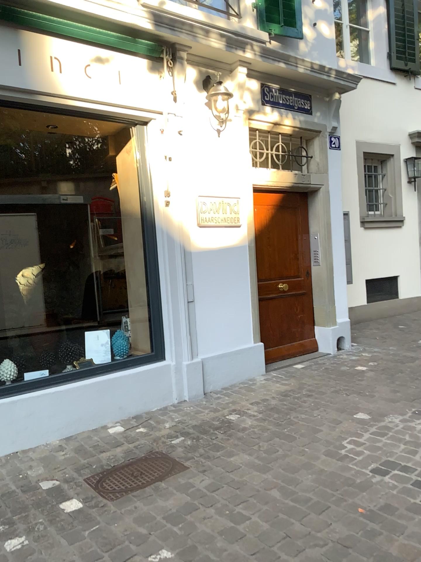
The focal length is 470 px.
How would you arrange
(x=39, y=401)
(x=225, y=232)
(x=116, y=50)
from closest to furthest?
(x=39, y=401) < (x=116, y=50) < (x=225, y=232)

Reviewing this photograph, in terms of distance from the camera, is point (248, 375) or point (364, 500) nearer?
point (364, 500)

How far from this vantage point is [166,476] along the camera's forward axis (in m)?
2.82

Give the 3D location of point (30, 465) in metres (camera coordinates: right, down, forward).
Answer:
(-1.16, 1.24, 3.04)

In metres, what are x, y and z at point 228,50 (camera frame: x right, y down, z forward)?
(0.16, -1.90, 3.97)

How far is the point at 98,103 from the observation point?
136 inches

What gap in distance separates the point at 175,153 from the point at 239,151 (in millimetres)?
703

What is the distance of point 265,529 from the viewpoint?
2.22 m

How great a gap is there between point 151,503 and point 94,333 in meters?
1.89

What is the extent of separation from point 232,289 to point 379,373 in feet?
5.97

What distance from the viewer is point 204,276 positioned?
4.11m

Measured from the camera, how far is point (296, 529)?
221cm

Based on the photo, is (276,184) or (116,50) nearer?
(116,50)

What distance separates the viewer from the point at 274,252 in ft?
16.0

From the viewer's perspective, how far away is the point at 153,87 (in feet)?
12.3

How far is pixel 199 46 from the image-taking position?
149 inches

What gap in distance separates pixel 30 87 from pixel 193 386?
258 cm

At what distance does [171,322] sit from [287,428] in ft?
4.13

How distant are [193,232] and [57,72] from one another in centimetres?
159

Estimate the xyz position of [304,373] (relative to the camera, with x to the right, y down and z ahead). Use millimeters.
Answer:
(996, 1027, 4898)

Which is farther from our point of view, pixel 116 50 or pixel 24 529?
pixel 116 50

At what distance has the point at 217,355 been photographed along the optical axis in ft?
13.6

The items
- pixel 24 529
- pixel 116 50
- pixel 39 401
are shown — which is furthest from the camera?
pixel 116 50
